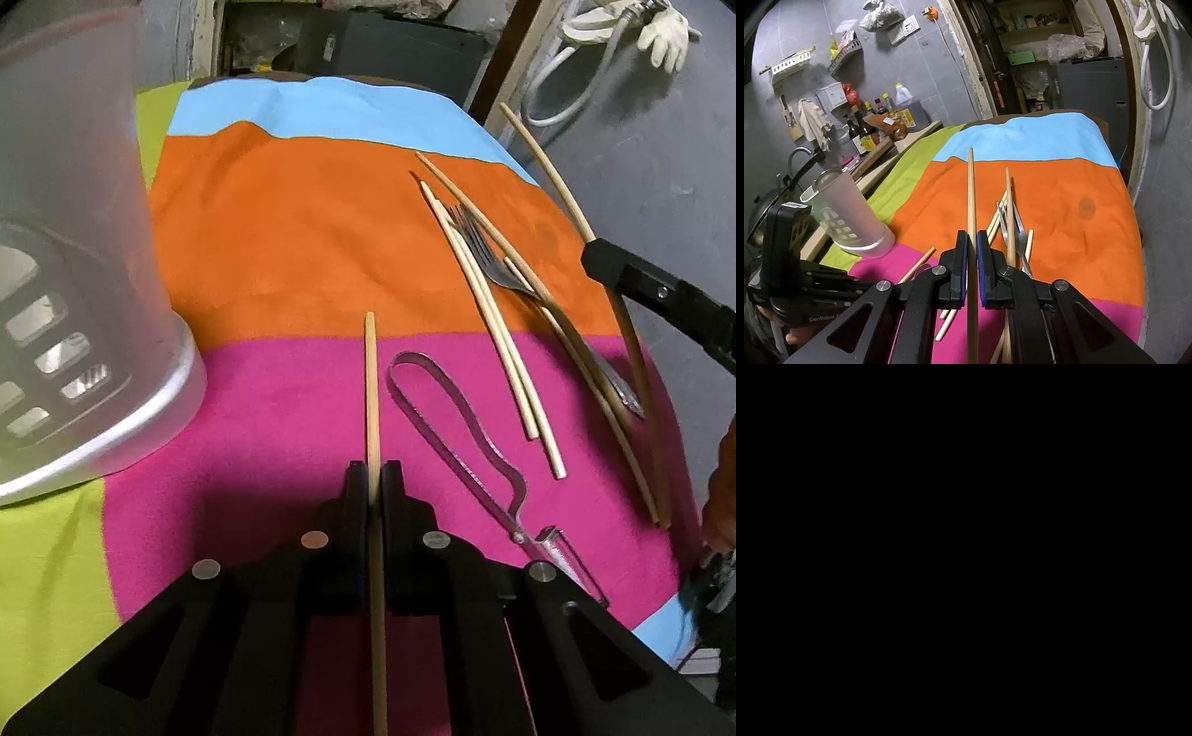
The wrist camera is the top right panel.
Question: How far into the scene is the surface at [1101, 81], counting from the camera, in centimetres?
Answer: 68 centimetres.

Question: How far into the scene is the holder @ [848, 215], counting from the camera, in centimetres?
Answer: 19 centimetres.

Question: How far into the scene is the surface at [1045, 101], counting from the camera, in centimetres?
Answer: 152 centimetres.

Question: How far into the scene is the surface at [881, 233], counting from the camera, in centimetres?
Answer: 23 centimetres.

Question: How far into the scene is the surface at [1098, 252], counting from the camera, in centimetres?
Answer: 13 centimetres.

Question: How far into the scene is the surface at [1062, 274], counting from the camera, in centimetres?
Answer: 13 centimetres.

